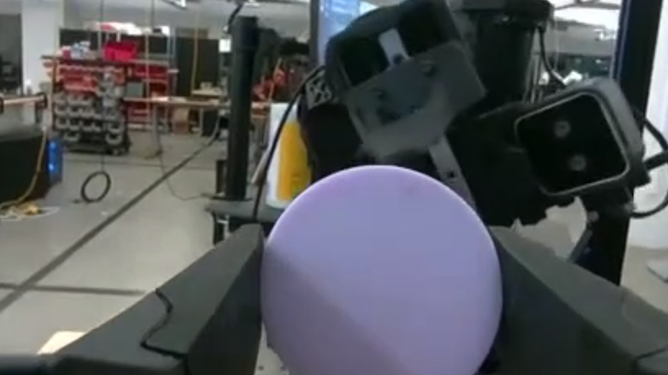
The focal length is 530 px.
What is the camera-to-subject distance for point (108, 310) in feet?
9.155

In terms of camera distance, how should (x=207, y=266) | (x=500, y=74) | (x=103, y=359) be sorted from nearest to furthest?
(x=103, y=359), (x=207, y=266), (x=500, y=74)

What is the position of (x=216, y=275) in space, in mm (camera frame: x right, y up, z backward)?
(-18, -13, -81)

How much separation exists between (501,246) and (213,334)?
5.3 centimetres

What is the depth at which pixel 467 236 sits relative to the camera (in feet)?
0.305

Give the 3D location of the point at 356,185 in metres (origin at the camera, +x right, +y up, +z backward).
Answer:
(0.004, 0.000, -0.095)

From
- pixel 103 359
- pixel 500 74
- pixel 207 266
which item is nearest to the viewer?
pixel 103 359

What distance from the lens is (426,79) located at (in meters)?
0.212

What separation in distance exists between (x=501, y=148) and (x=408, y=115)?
0.155 ft

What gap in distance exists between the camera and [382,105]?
8.43 inches

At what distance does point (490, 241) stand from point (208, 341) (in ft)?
0.168

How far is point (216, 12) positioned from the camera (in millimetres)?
5038

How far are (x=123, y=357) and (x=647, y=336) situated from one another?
0.060 m

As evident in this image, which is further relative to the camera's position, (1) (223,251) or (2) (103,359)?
(1) (223,251)

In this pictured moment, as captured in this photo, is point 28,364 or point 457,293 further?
point 457,293

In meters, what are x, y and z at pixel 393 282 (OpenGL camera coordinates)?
(0.010, -0.016, -0.094)

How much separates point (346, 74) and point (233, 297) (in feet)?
0.497

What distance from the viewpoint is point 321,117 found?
28.2 centimetres

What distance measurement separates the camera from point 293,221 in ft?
0.312

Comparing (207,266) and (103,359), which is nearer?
(103,359)

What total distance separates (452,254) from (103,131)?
520.0cm

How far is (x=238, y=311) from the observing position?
0.080 metres

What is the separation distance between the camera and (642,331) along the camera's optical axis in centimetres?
6.5
